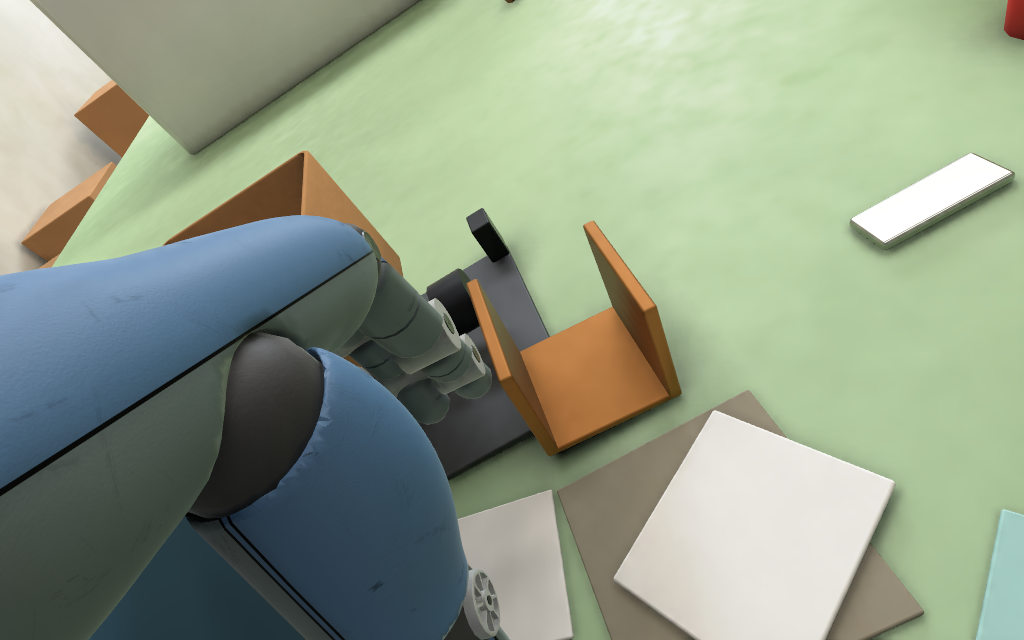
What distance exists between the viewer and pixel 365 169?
2.830 ft

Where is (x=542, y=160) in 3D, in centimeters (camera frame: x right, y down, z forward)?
(3.5, -18.3, 64.0)

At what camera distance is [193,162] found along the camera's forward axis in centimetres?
139.9

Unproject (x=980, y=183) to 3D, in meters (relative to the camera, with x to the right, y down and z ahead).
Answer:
(0.302, -0.088, 0.360)

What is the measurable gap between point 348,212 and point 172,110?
4.094 feet

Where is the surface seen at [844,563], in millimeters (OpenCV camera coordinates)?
(161, 118, 270)

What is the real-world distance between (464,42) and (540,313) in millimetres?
737

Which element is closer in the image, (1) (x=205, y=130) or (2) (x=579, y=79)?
(2) (x=579, y=79)

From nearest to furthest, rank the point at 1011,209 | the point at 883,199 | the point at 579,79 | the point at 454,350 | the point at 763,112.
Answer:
the point at 454,350 → the point at 1011,209 → the point at 883,199 → the point at 763,112 → the point at 579,79

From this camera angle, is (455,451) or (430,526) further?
(455,451)

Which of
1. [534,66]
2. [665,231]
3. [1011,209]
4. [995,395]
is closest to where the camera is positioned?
[995,395]

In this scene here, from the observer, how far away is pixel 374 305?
0.206m

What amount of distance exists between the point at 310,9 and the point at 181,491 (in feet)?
4.870

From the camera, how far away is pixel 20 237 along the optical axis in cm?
344.9

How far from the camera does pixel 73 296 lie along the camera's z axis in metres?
0.086

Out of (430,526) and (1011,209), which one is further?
(1011,209)

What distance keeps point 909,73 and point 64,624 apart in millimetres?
597

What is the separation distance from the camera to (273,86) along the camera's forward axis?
4.530 ft

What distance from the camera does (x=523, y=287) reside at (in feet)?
1.665

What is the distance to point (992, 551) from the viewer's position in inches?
9.97

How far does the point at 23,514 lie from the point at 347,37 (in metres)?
1.511

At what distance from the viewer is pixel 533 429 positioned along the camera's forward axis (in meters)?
0.355

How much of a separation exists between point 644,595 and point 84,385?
0.296 metres
